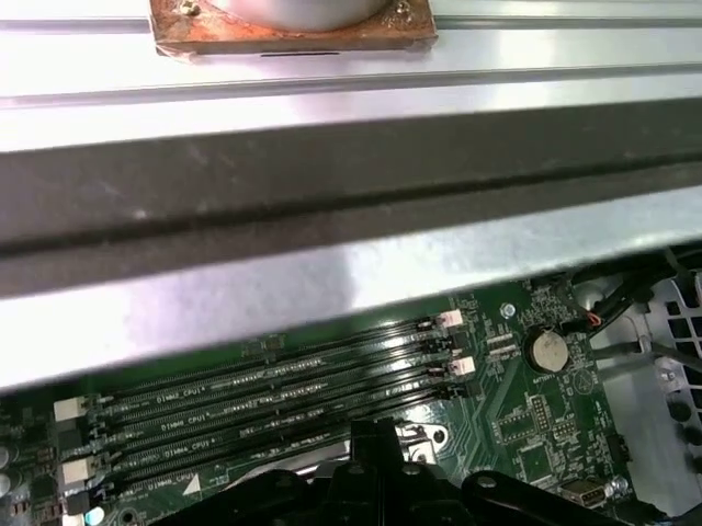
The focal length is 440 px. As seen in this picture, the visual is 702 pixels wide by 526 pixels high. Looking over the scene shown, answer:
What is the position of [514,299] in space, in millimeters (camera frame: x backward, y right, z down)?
(-218, 83, 16)

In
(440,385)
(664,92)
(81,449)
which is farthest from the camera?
(664,92)

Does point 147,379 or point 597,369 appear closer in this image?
point 147,379

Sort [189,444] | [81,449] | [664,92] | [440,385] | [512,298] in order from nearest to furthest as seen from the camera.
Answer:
[81,449] → [189,444] → [440,385] → [512,298] → [664,92]

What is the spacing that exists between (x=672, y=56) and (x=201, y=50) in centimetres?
32.7

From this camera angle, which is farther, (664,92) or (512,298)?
(664,92)

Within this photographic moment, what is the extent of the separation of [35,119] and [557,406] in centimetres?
28.0

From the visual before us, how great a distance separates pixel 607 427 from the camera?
21.6 centimetres

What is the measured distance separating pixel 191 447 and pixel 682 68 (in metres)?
0.402

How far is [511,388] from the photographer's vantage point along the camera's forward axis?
207 mm

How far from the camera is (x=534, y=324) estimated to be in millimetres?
217

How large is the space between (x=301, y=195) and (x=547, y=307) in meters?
0.213

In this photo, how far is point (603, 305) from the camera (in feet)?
0.793

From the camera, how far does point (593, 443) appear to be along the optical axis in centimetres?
21.3

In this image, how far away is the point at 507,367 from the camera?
0.209 metres

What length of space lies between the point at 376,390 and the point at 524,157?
155 millimetres

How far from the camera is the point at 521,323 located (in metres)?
0.216

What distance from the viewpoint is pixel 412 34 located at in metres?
0.250

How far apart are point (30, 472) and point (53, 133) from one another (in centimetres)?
14.3

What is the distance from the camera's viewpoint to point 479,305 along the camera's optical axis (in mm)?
212

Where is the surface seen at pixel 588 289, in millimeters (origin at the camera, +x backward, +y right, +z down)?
(-249, 138, 13)

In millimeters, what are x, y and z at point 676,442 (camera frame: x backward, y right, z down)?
(-242, 184, 98)

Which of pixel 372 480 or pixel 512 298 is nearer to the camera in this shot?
pixel 372 480
